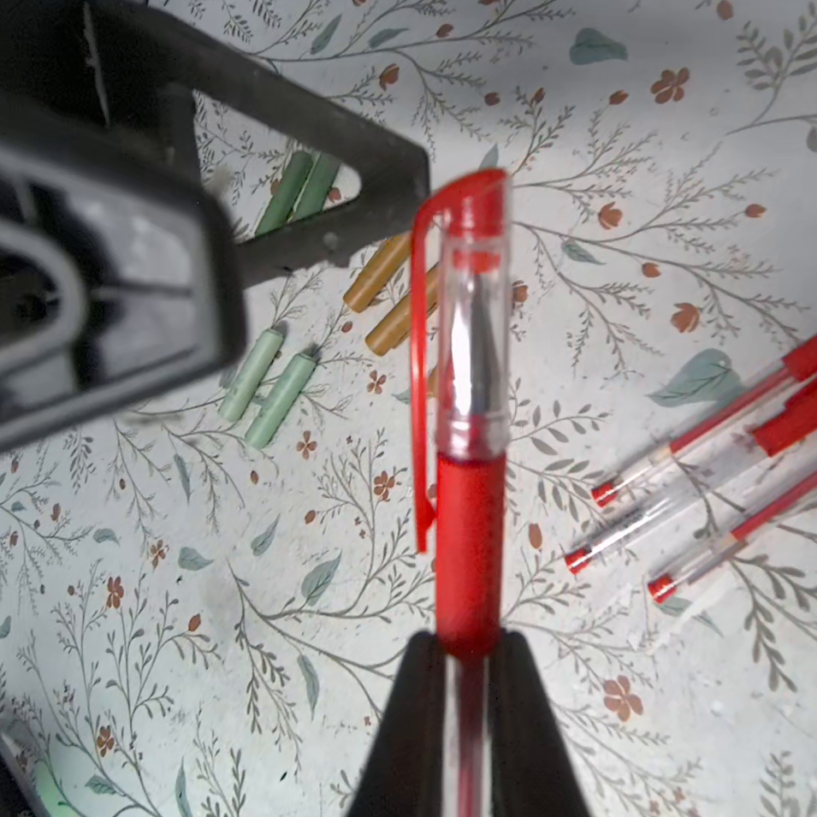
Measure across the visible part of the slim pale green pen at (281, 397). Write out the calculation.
True size ≈ 5.9 cm
Edges: (252, 446), (308, 355)
Size in pixels = √((308 - 252)² + (446 - 355)²) = 107 px
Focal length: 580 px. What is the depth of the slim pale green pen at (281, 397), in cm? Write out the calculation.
Depth = focal length · true size / size in pixels = 580 · 5.9 / 107 = 32.0 cm
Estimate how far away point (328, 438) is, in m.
0.308
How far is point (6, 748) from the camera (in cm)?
38.5
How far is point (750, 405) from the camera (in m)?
0.211
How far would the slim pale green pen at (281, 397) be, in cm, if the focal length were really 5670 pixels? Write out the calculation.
Depth = focal length · true size / size in pixels = 5670 · 5.9 / 107 = 312.6 cm
